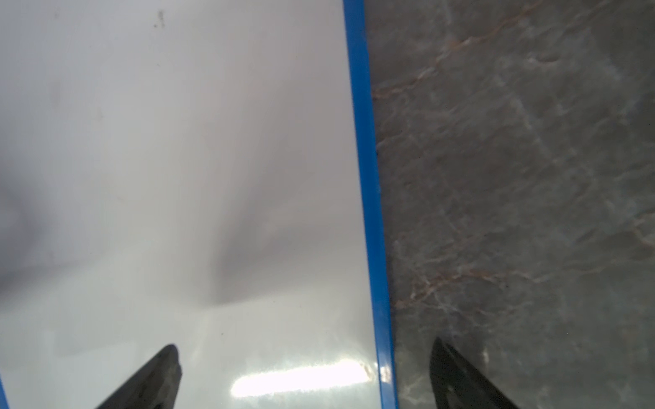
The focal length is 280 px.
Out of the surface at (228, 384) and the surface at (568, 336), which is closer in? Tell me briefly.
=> The surface at (568, 336) is closer.
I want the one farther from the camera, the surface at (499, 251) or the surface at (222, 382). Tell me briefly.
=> That's the surface at (222, 382).
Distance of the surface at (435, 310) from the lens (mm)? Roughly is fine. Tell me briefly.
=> 97 mm.
